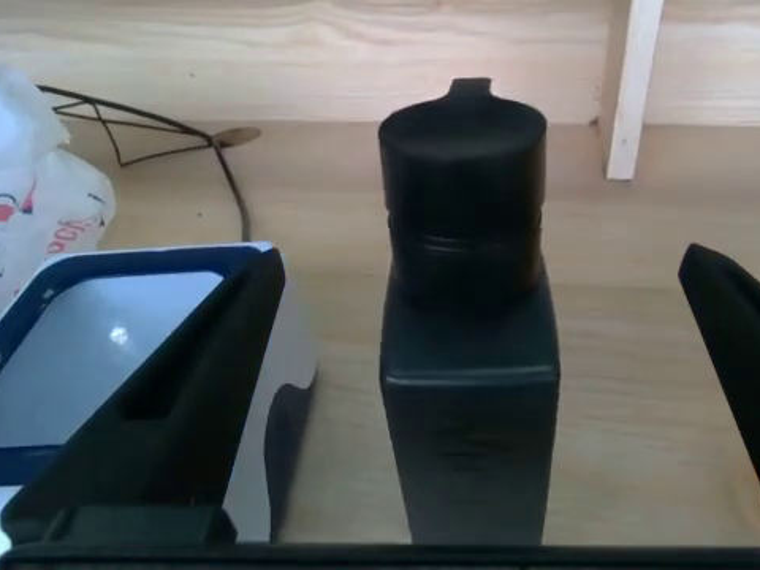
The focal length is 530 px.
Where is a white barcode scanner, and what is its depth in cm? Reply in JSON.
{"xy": [102, 357], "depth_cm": 16.8}
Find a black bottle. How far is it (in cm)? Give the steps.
Pixel: (466, 317)
Opposite edges: (383, 311), (551, 310)
Apparent span = sqrt((551 - 383)**2 + (311 - 310)**2) = 168 px
True span ~ 3.4 cm
Depth = focal length * true span / apparent span = 530 * 3.4 / 168 = 10.7 cm
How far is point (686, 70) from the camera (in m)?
0.381
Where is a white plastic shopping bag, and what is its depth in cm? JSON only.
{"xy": [8, 174], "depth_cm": 26.6}
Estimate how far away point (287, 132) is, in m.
0.476
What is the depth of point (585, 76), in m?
0.414
